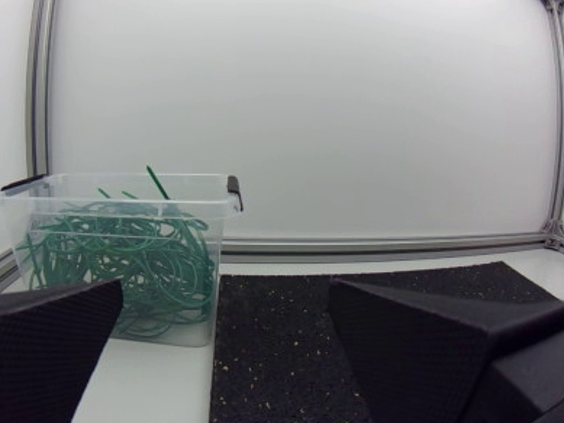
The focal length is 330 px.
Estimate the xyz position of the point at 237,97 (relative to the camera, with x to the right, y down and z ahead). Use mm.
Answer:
(-79, -210, 577)

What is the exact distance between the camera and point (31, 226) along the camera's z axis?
0.897 feet

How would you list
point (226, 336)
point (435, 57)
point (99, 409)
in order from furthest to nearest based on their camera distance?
point (435, 57) > point (226, 336) > point (99, 409)

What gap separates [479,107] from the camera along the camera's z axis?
0.66 m

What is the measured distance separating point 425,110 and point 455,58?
16.2cm

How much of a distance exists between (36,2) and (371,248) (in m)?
0.84

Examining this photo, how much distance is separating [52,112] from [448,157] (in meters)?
0.85

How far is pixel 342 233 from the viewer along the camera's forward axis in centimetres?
67.8

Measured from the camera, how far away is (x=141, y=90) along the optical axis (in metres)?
0.54

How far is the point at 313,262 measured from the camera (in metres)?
0.63

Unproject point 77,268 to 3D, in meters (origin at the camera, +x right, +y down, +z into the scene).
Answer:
(-0.213, 0.063, 0.295)

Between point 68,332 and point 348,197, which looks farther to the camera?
point 348,197

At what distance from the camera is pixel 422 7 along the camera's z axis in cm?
58.1

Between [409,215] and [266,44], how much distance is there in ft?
1.52

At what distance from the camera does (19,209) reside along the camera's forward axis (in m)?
0.27

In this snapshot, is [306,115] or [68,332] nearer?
[68,332]

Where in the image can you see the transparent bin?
(119, 193)

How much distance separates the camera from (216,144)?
23.34 inches
